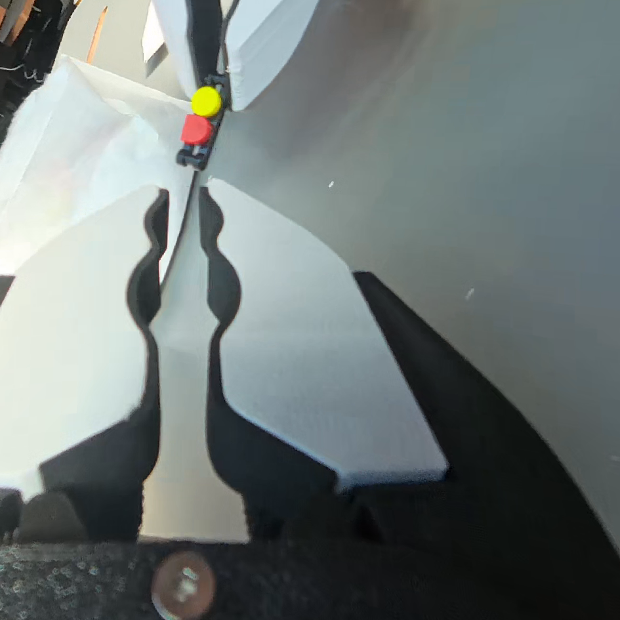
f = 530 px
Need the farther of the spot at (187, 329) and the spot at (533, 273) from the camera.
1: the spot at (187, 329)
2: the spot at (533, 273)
1
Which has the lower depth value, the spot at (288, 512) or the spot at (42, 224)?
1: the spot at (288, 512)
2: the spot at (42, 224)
1
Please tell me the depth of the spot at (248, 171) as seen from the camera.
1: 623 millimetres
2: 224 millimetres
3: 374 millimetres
2
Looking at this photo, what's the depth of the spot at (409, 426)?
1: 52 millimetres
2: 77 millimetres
2
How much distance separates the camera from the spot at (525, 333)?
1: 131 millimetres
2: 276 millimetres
1
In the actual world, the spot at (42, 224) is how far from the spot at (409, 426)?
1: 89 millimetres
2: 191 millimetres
2
